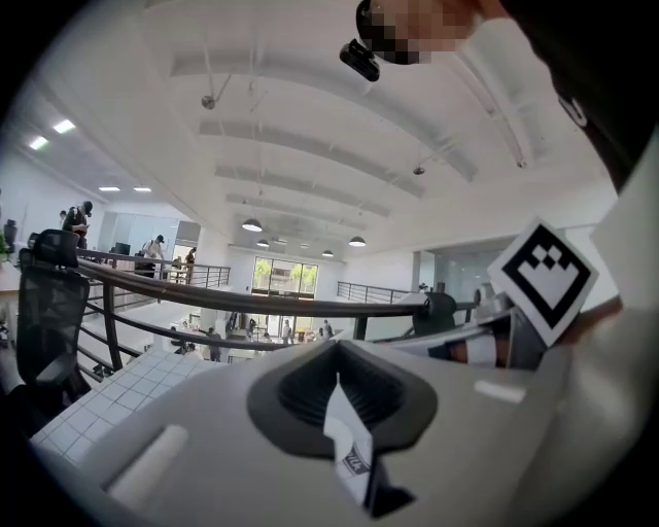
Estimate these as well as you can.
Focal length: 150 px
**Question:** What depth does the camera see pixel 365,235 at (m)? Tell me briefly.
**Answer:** In this image, the depth of pixel 365,235 is roughly 6.15 m.

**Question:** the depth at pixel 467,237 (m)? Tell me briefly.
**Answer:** Measured from the camera, pixel 467,237 is 2.80 m away.

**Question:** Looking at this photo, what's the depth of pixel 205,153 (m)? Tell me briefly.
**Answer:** From the lens, pixel 205,153 is about 2.55 m away.

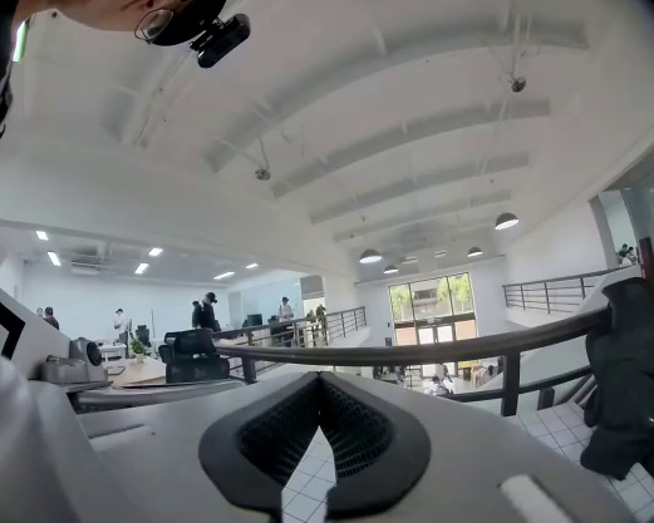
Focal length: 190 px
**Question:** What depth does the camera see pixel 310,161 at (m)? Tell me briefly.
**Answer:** In this image, the depth of pixel 310,161 is roughly 3.17 m.

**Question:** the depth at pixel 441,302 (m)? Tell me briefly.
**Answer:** Measured from the camera, pixel 441,302 is 5.40 m away.

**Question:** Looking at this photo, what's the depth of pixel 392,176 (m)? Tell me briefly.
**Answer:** From the lens, pixel 392,176 is about 3.74 m away.

